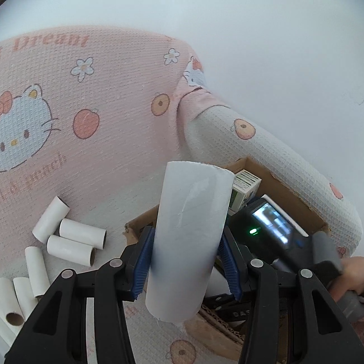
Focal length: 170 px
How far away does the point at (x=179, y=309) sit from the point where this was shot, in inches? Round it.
4
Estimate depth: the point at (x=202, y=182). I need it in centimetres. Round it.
9
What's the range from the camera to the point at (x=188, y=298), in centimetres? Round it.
9
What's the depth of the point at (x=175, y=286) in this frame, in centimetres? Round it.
9
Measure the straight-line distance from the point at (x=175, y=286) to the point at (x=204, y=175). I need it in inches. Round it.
3
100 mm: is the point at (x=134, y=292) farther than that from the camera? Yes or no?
No.
